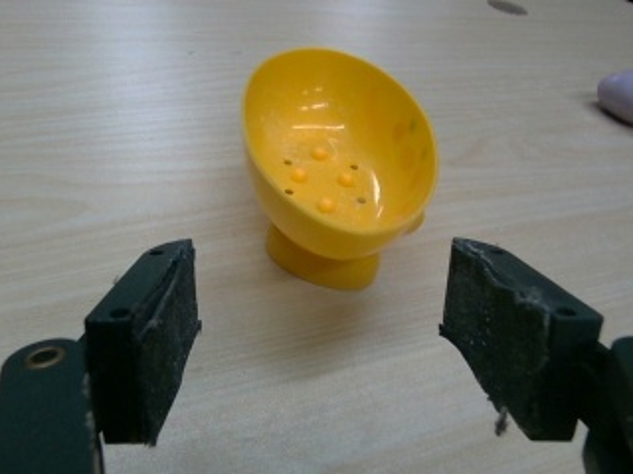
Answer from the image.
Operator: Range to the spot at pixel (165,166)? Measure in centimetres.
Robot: Its depth is about 21.7 cm.
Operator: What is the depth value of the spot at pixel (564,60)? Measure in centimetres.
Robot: Around 44.8 cm.
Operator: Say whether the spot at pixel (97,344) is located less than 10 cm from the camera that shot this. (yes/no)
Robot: yes
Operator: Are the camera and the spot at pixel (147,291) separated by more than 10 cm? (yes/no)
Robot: no
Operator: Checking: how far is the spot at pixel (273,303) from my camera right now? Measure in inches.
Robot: Depth: 6.8 in.
